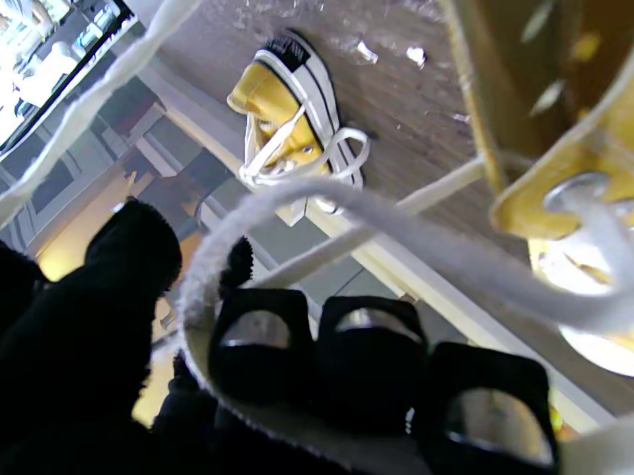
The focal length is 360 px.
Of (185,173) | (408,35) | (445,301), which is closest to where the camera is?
(408,35)

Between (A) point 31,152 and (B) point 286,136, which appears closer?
(B) point 286,136

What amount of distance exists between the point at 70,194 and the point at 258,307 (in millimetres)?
863

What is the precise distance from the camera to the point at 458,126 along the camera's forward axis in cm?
23.2

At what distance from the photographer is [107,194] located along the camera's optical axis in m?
0.725

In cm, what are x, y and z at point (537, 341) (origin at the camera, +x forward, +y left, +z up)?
(36.6, -20.9, -10.0)

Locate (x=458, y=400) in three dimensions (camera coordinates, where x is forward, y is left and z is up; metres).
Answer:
(0.082, -0.031, -0.036)

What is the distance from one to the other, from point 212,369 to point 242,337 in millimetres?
12

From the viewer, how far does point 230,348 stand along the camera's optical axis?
8.7cm

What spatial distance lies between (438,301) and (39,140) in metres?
1.039

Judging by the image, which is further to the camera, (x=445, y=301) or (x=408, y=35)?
(x=445, y=301)

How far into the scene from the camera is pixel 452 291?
0.445m

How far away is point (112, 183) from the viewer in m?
0.736

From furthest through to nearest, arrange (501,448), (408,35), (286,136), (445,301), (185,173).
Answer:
(185,173), (445,301), (286,136), (408,35), (501,448)

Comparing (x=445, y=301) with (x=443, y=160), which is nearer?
(x=443, y=160)

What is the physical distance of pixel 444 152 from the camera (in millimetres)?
268

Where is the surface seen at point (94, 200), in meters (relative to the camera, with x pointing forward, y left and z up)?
(0.727, 0.480, 0.079)

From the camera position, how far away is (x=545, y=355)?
374 mm

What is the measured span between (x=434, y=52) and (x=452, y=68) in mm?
13

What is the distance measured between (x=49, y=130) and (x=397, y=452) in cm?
113.7

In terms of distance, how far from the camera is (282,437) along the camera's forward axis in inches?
3.24

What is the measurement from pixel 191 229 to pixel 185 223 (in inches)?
0.91

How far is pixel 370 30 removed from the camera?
228mm
